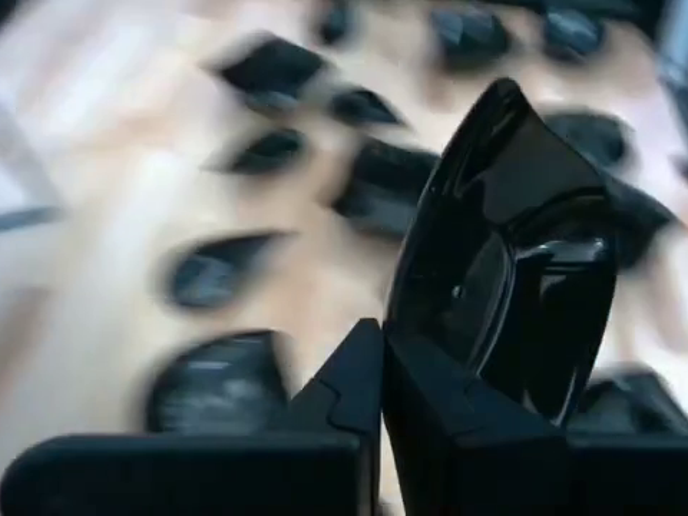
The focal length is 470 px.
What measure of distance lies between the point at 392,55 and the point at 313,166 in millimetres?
194

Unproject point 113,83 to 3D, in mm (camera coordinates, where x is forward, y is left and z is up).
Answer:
(450, 225, 170)

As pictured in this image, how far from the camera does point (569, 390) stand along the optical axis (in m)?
0.14

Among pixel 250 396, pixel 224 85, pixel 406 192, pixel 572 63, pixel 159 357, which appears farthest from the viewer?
pixel 572 63

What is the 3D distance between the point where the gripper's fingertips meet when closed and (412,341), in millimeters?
19

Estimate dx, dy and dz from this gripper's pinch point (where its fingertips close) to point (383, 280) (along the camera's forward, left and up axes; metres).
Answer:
(0.230, -0.019, 0.004)

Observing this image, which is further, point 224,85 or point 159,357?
point 224,85

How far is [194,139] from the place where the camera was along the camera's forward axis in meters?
0.41

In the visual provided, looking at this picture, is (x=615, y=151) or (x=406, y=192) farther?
(x=615, y=151)

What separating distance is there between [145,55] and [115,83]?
53 millimetres

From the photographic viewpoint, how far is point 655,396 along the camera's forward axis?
0.28 metres

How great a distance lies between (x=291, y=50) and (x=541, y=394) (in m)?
0.42

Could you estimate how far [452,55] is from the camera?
51.1 centimetres

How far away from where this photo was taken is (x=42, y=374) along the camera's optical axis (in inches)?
11.18

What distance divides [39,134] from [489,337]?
43.2cm

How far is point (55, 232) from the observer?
345 millimetres

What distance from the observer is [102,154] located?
0.39 meters

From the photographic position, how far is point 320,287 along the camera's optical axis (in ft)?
1.09

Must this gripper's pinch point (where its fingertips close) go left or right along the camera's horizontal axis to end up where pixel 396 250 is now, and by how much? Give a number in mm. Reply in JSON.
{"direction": "right", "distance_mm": 31}

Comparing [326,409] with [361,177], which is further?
[361,177]

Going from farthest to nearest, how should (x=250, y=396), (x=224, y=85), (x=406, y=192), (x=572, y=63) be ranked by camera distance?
(x=572, y=63), (x=224, y=85), (x=406, y=192), (x=250, y=396)

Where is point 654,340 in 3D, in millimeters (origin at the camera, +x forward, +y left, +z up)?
(324, -217, -58)

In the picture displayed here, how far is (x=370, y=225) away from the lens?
367 mm

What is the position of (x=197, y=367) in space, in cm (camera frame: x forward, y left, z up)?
(27.4, 8.7, -6.5)

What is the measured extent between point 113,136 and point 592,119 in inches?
17.22

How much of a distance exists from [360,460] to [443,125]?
44.1cm

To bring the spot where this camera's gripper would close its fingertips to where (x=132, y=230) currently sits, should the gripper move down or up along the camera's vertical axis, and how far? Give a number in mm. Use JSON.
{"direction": "up", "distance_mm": 41}
